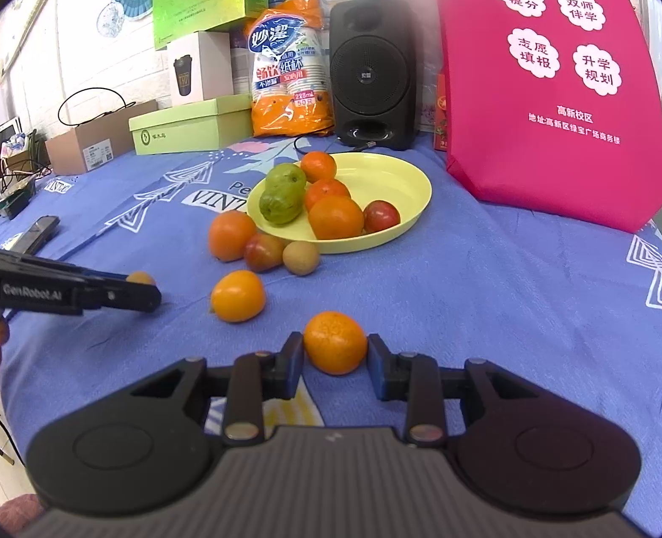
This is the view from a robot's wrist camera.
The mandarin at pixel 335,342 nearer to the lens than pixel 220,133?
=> yes
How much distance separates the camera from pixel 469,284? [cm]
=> Roughly 21.1 cm.
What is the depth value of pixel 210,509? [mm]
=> Looks like 35 mm.
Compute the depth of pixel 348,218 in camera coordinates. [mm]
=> Its depth is about 235 mm.
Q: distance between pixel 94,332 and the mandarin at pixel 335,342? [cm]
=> Just about 19.4 cm.
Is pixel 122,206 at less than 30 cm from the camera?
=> no
